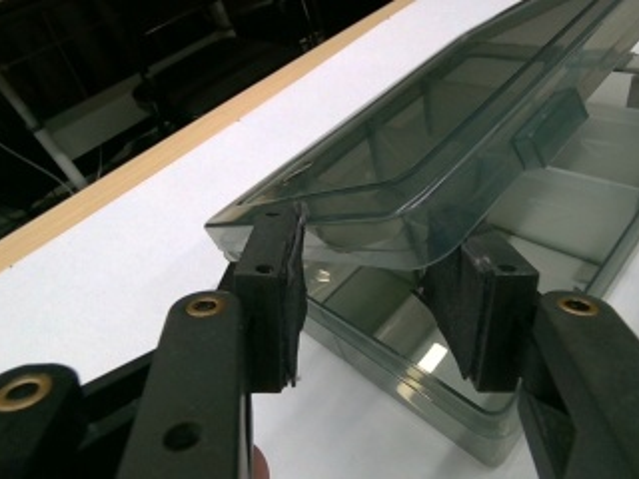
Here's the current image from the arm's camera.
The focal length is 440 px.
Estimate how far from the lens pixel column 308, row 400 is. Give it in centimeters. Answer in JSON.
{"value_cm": 16.7}
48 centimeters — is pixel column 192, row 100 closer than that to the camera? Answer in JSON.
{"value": false}
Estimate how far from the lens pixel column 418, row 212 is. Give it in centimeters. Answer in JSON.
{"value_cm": 9.0}
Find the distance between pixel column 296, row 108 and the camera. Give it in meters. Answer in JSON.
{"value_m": 0.357}
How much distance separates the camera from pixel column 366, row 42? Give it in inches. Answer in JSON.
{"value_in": 16.4}
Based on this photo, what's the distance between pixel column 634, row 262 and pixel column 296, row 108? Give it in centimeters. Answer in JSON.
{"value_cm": 26.5}
